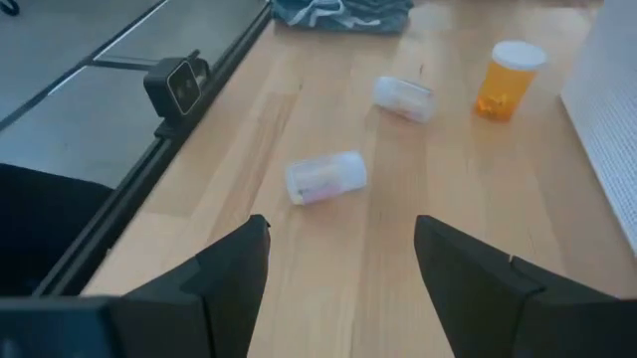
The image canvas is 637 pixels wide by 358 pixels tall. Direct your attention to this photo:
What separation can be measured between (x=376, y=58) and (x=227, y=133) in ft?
0.716

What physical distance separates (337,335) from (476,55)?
385 millimetres

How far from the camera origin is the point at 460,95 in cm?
35.5

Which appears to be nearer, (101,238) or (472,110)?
(101,238)

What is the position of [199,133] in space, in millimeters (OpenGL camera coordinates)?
(-117, 45, -322)

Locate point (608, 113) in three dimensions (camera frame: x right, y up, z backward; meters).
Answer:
(0.237, 0.053, -0.262)

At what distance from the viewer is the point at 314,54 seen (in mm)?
424

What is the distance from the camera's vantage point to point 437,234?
0.091 metres

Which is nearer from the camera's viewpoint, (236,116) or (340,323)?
(340,323)

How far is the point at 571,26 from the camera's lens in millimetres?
458

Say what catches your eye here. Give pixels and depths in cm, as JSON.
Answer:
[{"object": "orange pill bottle", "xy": [501, 82], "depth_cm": 29.8}]

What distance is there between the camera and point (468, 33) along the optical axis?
453 millimetres

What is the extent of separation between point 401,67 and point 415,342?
0.316 metres

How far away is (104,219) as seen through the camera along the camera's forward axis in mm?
246

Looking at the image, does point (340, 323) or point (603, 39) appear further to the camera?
point (603, 39)

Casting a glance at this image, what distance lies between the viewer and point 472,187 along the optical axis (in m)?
0.268

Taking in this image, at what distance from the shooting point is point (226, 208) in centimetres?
25.9

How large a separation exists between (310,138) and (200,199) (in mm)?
115
